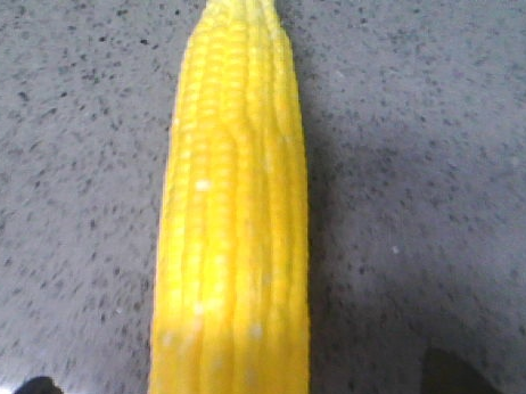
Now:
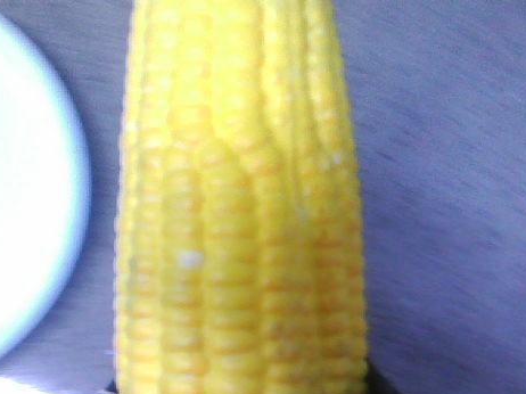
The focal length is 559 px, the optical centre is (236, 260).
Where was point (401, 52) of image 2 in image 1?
out of view
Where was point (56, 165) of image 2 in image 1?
out of view
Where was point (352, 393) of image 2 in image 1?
moved
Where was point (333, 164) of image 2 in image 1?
moved
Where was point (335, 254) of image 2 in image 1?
moved
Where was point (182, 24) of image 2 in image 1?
moved
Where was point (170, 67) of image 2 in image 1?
moved
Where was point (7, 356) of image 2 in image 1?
out of view
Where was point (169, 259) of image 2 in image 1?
moved
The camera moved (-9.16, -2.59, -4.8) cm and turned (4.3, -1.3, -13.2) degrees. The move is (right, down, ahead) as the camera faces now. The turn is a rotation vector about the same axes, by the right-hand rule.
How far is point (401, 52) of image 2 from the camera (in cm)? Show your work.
Match in image 1: out of view, so can't triangulate
Depth by eye ≈ 27.4 cm
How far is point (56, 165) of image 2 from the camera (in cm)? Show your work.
Match in image 1: out of view, so can't triangulate
Depth by eye ≈ 25.0 cm
